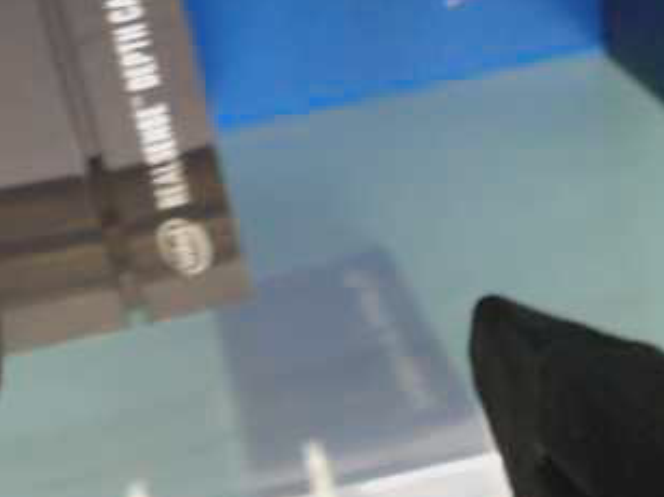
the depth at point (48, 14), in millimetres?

About 231 millimetres.

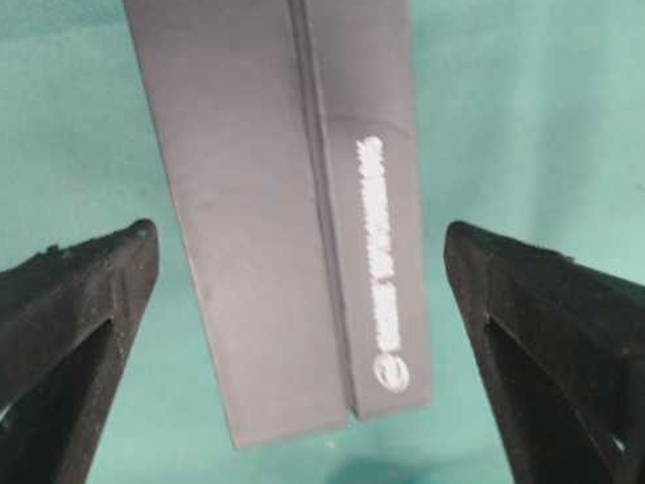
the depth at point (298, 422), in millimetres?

About 208 millimetres.

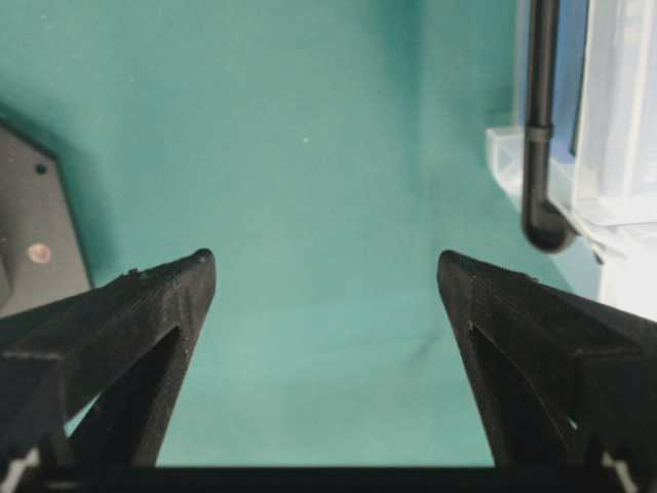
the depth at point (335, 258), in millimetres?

About 355 millimetres.

